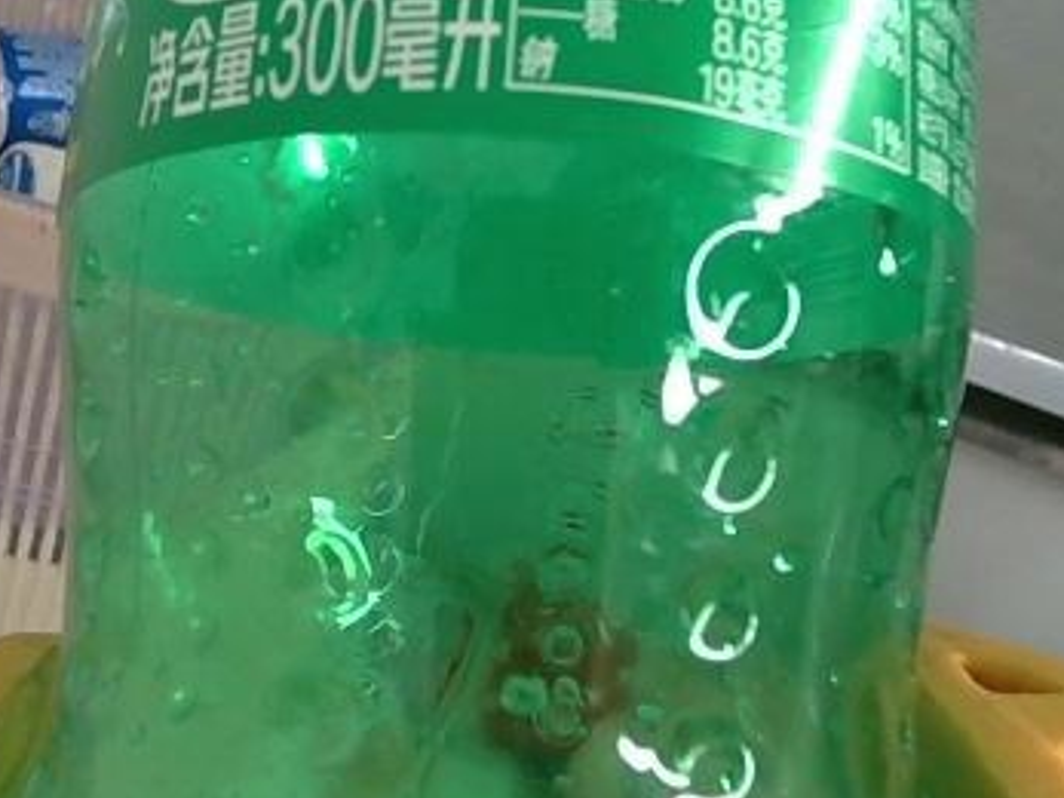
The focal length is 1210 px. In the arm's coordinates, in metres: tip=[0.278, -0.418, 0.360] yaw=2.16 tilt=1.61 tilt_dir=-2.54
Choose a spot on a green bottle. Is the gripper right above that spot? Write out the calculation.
Green bottle: pixel (522, 164)
Going straight down, the gripper lands at: (456, 689)
Offset right in the image ≈ -0.011 m (measured parallel to the ground, though from here the point appears right of the landing spot)
Offset up in the image ≈ -0.018 m (measured parallel to the ground, though from here the point appears above the landing spot)
Image right, in the arm's axes = (cos(yaw), sin(yaw)) = (cos(2.16), sin(2.16)) = (-0.556, 0.831)
Image up, in the arm's axes = (-sin(yaw), cos(yaw)) = (-0.831, -0.556)
Move = offset right · image right + offset up · image up = -0.011 · (-0.556, 0.831) + (-0.018) · (-0.831, -0.556) = (0.021, 0.001) m
Goal = tip + move = (0.278, -0.418) + (0.021, 0.001) = (0.299, -0.417) m
Length of the move = √(0.021² + 0.001²) = 0.021 m
Lined up (within 0.02 m)? 0.021 ≥ 0.02, so no
